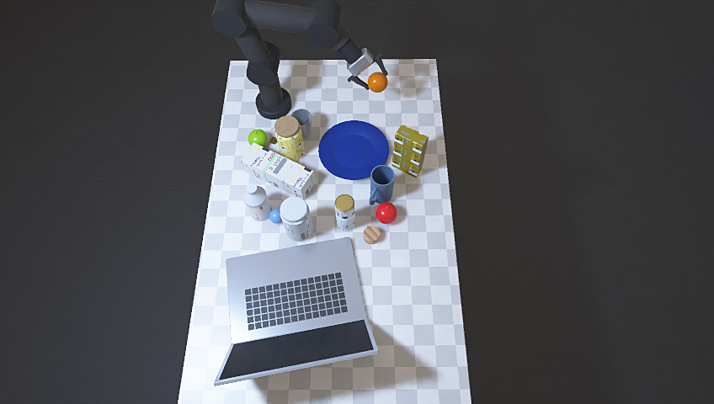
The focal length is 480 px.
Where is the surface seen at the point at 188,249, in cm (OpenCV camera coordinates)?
(-82.1, 23.1, 233.5)

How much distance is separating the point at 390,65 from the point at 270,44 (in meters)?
0.455

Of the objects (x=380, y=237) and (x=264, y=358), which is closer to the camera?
(x=264, y=358)

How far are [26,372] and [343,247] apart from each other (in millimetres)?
1690

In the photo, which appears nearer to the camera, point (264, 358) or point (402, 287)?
point (264, 358)

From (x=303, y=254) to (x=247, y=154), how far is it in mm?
350

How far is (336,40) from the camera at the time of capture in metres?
1.312

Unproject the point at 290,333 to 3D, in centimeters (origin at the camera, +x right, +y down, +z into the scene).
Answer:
(-17.0, 33.9, 123.4)

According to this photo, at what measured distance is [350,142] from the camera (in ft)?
4.989

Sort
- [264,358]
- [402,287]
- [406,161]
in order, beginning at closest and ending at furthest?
[264,358], [402,287], [406,161]

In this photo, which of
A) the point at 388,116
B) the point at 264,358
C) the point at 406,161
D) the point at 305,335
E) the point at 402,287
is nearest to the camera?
the point at 264,358

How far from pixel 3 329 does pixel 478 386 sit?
6.978ft

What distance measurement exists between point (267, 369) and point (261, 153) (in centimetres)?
64.8

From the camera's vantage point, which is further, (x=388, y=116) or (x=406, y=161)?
(x=388, y=116)

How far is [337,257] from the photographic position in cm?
133.8

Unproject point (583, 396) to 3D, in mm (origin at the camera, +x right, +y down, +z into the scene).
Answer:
(951, 820, 2018)

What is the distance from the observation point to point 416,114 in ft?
5.160

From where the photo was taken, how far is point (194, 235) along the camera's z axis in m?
2.369

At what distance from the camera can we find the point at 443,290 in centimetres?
130.4

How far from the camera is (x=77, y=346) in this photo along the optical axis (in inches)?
83.89

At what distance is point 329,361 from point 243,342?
30.2cm

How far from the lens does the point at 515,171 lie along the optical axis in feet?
8.262

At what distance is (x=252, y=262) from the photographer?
52.51 inches
